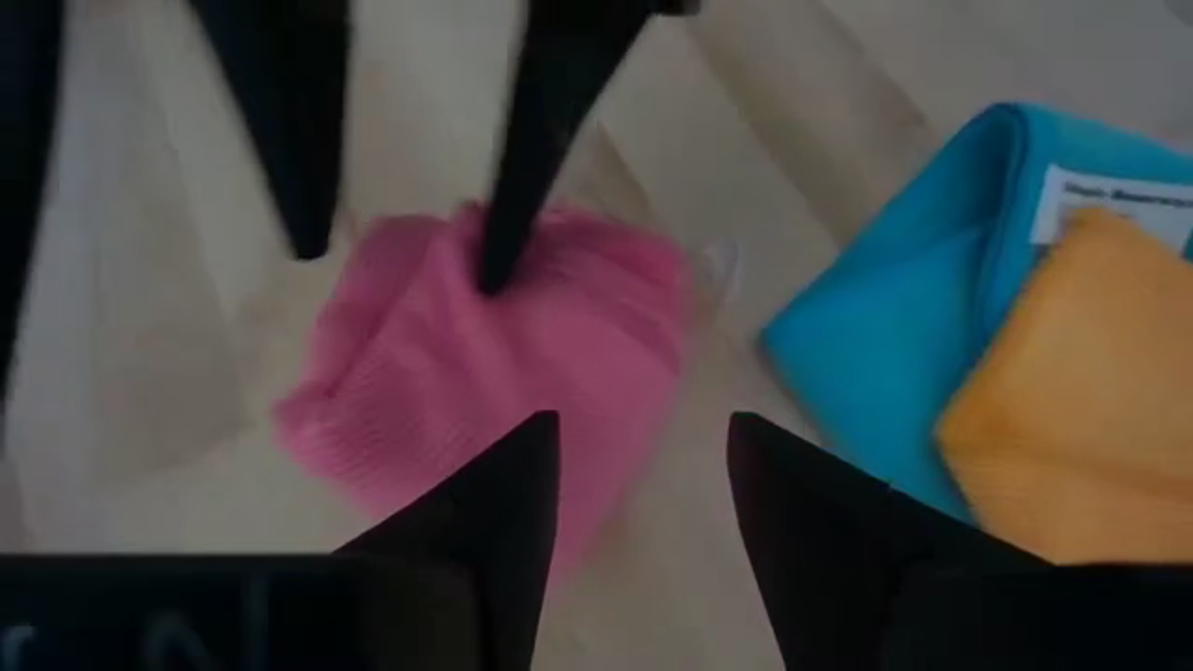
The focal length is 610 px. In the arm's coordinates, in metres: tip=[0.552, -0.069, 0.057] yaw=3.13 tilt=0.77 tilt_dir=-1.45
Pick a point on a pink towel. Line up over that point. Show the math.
Pink towel: pixel (440, 360)
Where the gripper would land: (669, 498)
Gap right in the picture ≈ -0.046 m
Gap up in the picture ≈ 0.022 m
Picture right, in the arm's axes = (cos(yaw), sin(yaw)) = (cos(3.13), sin(3.13)) = (-1.000, 0.012)
Picture up, in the arm's axes = (-sin(yaw), cos(yaw)) = (-0.012, -1.000)
Move = gap right × picture right + gap up × picture up = -0.046 × (-1.000, 0.012) + 0.022 × (-0.012, -1.000) = (0.046, -0.023) m
Target = tip + move = (0.552, -0.069) + (0.046, -0.023) = (0.598, -0.092) m
Length of the move = √(0.046² + (-0.023)²) = 0.051 m
Already lined up (within 0.02 m)? 0.051 ≥ 0.02, so no
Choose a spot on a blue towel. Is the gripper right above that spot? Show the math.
Blue towel: pixel (877, 342)
Where the gripper would land: (669, 498)
Gap right in the picture ≈ 0.056 m
Gap up in the picture ≈ 0.036 m
Picture right, in the arm's axes = (cos(yaw), sin(yaw)) = (cos(3.13), sin(3.13)) = (-1.000, 0.012)
Picture up, in the arm's axes = (-sin(yaw), cos(yaw)) = (-0.012, -1.000)
Move = gap right × picture right + gap up × picture up = 0.056 × (-1.000, 0.012) + 0.036 × (-0.012, -1.000) = (-0.056, -0.035) m
Target = tip + move = (0.552, -0.069) + (-0.056, -0.035) = (0.496, -0.104) m
Length of the move = √((-0.056)² + (-0.035)²) = 0.066 m
Lined up (within 0.02 m)? 0.066 ≥ 0.02, so no
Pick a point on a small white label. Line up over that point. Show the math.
Small white label: pixel (1152, 202)
Where the gripper would land: (669, 498)
Gap right in the picture ≈ 0.124 m
Gap up in the picture ≈ 0.064 m
Picture right, in the arm's axes = (cos(yaw), sin(yaw)) = (cos(3.13), sin(3.13)) = (-1.000, 0.012)
Picture up, in the arm's axes = (-sin(yaw), cos(yaw)) = (-0.012, -1.000)
Move = gap right × picture right + gap up × picture up = 0.124 × (-1.000, 0.012) + 0.064 × (-0.012, -1.000) = (-0.125, -0.063) m
Target = tip + move = (0.552, -0.069) + (-0.125, -0.063) = (0.427, -0.132) m
Length of the move = √((-0.125)² + (-0.063)²) = 0.140 m
Already lined up (within 0.02 m)? 0.140 ≥ 0.02, so no
